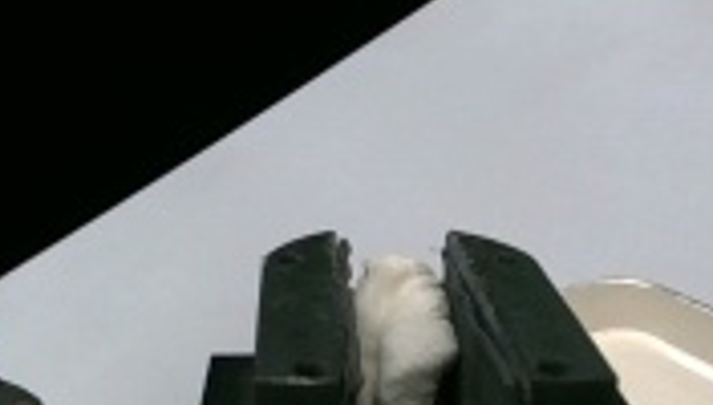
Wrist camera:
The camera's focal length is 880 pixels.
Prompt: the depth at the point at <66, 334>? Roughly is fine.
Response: ~46 cm

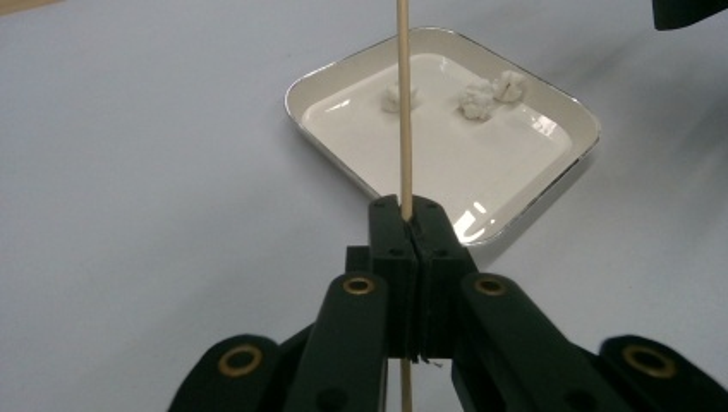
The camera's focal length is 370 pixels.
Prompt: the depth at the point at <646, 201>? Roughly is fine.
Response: ~21 cm

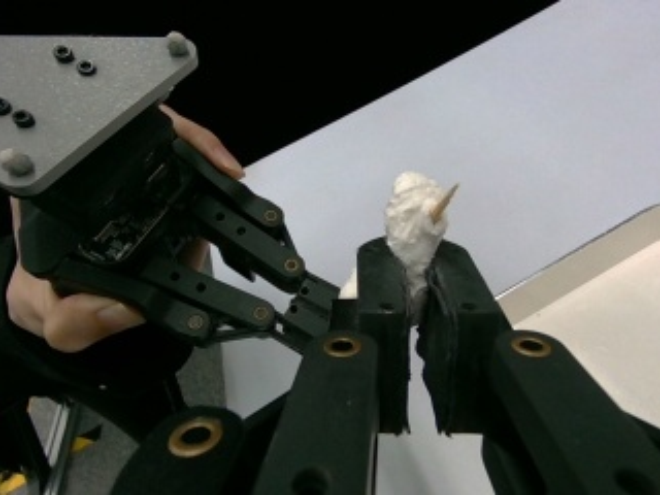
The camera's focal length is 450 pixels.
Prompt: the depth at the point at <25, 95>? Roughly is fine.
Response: ~13 cm

